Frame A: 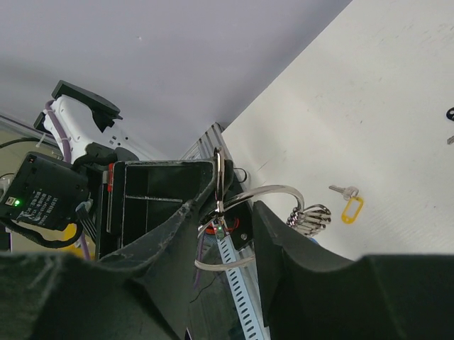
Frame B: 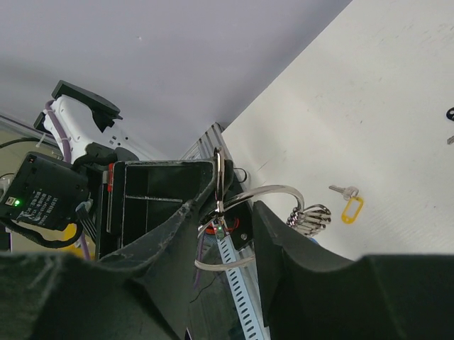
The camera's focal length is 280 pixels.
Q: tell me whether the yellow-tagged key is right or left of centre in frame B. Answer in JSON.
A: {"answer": "right"}
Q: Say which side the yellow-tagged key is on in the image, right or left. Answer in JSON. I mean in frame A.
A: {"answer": "right"}
